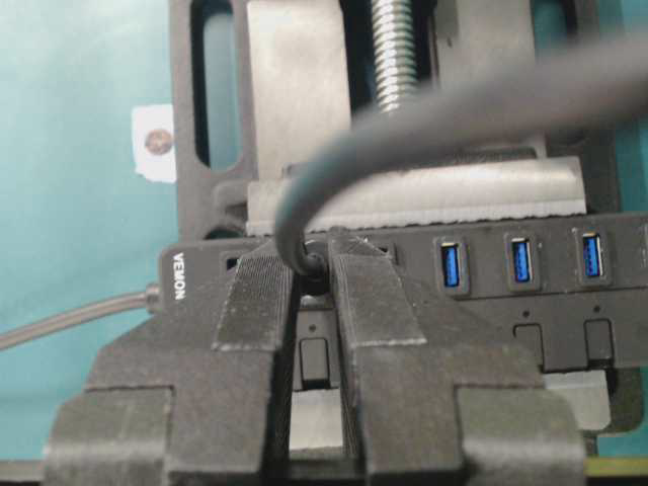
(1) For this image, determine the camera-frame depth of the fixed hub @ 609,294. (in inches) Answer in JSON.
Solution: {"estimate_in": 7.6}
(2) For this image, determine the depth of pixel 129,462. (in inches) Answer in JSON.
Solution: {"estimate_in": 2.9}
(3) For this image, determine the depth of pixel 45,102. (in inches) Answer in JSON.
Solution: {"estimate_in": 10.1}
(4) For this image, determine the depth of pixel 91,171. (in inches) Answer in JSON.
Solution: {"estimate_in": 10.0}
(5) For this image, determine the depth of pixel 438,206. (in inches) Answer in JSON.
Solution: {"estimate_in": 7.7}
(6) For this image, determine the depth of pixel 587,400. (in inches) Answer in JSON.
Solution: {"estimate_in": 7.4}
